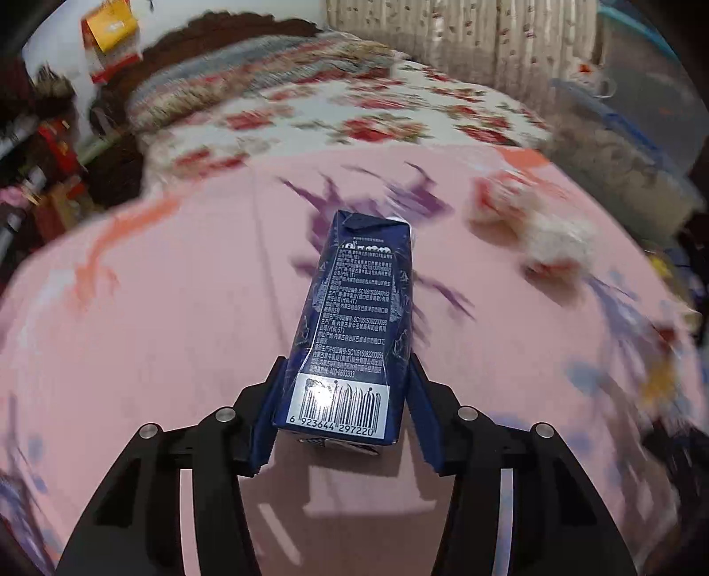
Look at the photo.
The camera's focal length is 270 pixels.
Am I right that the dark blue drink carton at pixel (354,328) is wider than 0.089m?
no
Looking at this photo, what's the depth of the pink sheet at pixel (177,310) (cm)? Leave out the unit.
16.9
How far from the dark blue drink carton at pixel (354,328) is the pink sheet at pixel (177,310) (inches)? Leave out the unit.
5.6
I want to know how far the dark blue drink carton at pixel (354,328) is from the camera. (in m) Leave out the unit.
0.106
